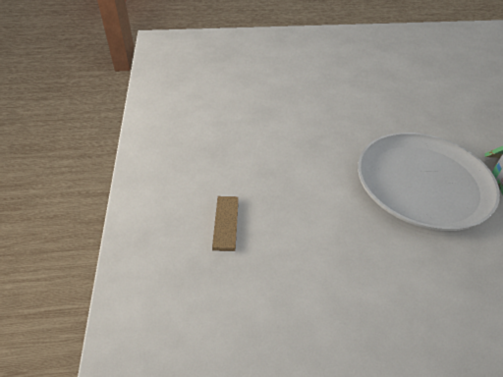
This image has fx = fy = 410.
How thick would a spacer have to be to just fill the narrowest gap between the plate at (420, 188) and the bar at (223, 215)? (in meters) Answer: 0.170 meters
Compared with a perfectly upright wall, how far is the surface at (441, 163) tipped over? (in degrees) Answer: 90°
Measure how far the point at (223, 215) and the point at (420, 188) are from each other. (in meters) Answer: 0.278 meters
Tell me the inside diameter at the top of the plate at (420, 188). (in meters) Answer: 0.182 meters
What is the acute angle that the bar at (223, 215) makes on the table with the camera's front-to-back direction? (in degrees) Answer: 0°
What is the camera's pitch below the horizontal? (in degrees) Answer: 46°
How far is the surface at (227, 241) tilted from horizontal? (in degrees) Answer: 0°
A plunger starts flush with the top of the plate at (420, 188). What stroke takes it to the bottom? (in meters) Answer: 0.013 meters
